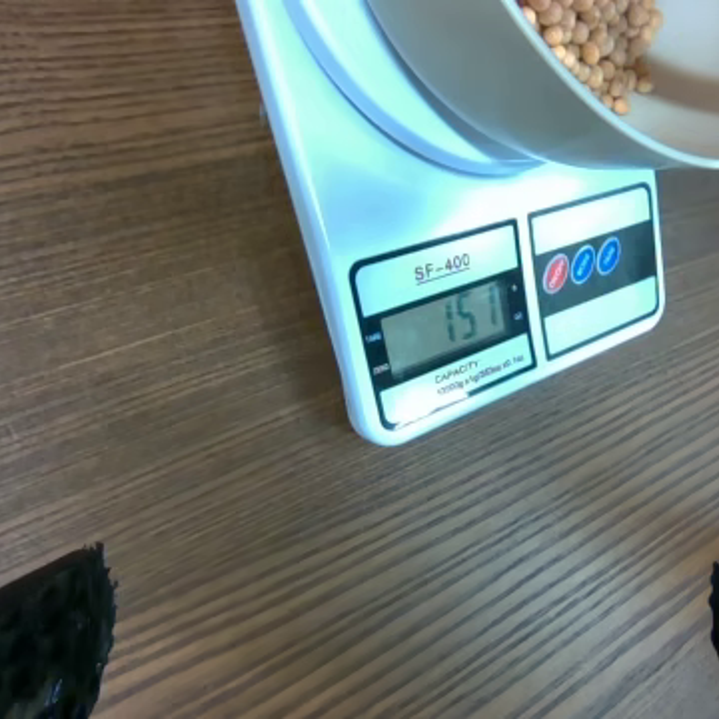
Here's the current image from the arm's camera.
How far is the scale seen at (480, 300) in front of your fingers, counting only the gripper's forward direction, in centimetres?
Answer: 14 centimetres
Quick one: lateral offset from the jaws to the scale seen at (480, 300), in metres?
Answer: Right 0.02 metres
